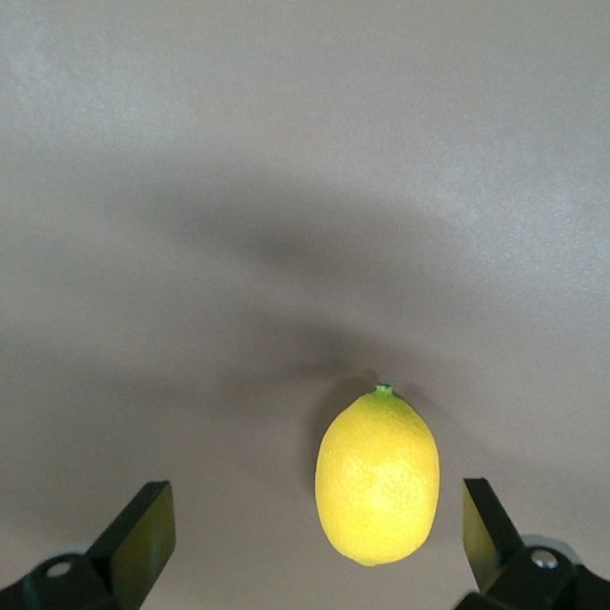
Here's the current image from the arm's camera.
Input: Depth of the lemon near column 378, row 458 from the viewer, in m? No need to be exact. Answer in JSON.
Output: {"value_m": 0.21}
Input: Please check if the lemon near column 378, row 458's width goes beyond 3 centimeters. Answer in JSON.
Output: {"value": true}
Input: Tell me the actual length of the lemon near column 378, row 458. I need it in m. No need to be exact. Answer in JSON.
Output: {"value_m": 0.08}
